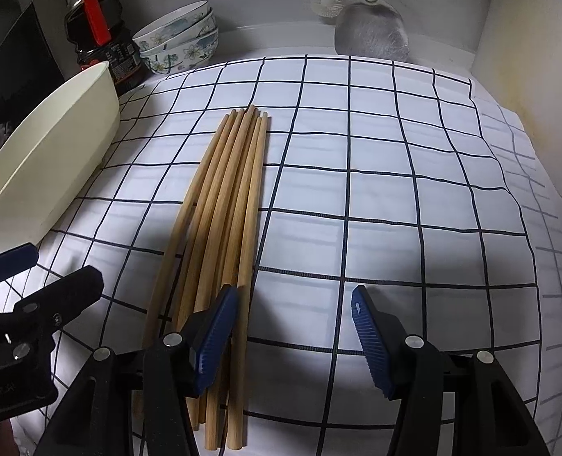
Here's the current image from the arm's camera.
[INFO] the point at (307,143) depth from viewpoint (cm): 18.5
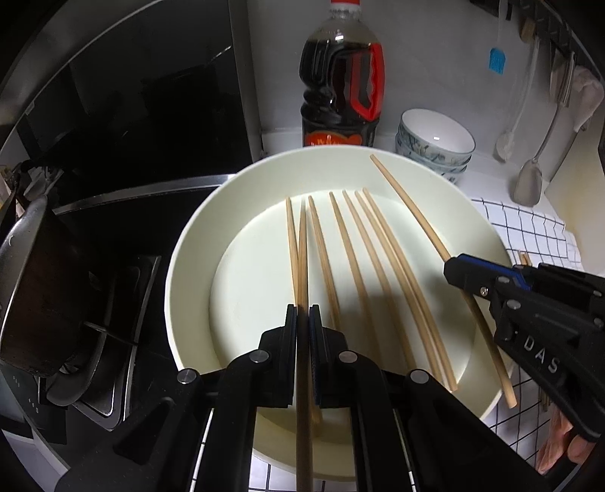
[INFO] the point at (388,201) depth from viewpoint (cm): 26.0
